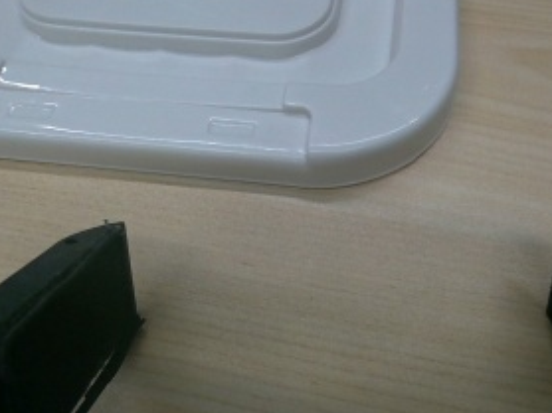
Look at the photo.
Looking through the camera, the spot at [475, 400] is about 8.6 cm away.
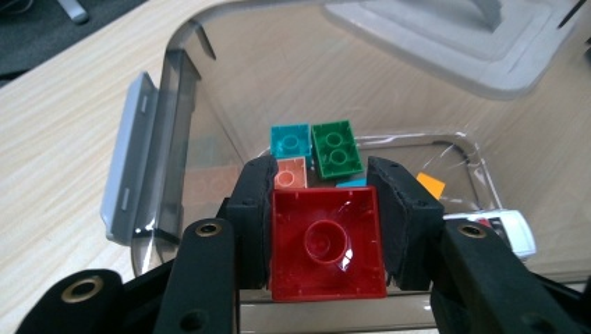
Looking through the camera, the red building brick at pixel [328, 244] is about 9.1 cm away.
